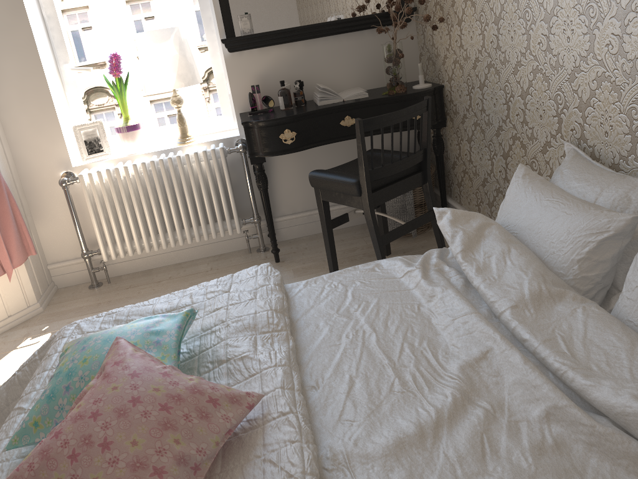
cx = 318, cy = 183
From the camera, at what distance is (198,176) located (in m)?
3.22

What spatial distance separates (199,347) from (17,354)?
165cm

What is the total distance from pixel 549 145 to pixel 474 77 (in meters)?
0.64

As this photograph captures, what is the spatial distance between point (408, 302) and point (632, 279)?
1.82ft

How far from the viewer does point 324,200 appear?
259 cm

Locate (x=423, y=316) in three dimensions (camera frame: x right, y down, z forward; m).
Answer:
(0.27, 0.35, 1.45)

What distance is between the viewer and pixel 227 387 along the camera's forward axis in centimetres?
110

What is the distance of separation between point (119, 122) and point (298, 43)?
1.18 metres

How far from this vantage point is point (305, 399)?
120 centimetres

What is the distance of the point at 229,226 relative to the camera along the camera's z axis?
316 cm

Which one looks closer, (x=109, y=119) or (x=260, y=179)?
(x=260, y=179)

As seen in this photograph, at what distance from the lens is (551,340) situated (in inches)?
46.3

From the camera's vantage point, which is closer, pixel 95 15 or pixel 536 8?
pixel 536 8

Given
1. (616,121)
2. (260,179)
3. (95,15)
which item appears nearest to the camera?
(616,121)

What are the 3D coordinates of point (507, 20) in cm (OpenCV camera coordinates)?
(75, -64, 217)

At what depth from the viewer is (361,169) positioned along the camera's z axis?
2.31m

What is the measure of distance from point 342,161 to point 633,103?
193 cm

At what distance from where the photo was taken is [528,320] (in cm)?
127

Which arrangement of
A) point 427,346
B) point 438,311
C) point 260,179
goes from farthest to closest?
point 260,179 → point 438,311 → point 427,346

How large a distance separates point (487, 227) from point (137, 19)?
8.00 ft

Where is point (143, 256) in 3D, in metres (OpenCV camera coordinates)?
(-1.05, 0.43, 3.28)

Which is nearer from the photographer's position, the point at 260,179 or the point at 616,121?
the point at 616,121

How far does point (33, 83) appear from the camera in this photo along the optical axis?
9.67 feet
